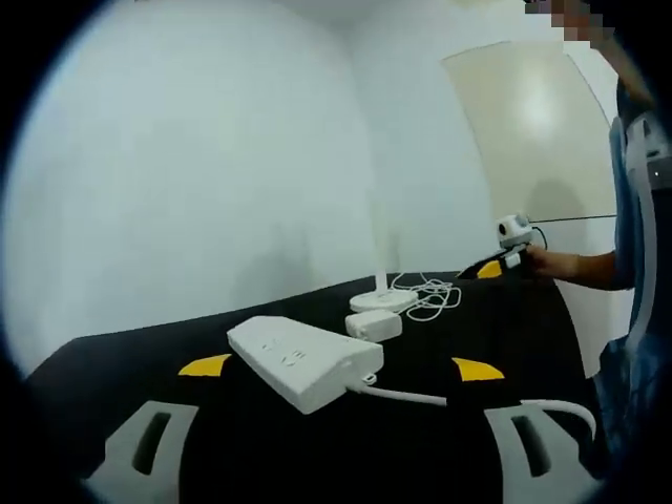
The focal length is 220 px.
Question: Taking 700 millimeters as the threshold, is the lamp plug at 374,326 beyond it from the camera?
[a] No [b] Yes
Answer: a

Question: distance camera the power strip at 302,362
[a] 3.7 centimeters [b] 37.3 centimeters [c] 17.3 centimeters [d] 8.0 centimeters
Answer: c

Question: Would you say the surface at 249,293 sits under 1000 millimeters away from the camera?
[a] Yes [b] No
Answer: a

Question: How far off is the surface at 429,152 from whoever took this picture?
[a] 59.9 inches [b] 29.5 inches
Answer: b

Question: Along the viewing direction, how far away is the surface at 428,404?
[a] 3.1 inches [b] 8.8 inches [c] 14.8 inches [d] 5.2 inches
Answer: d

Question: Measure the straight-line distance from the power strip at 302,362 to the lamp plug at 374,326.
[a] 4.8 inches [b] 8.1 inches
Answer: a

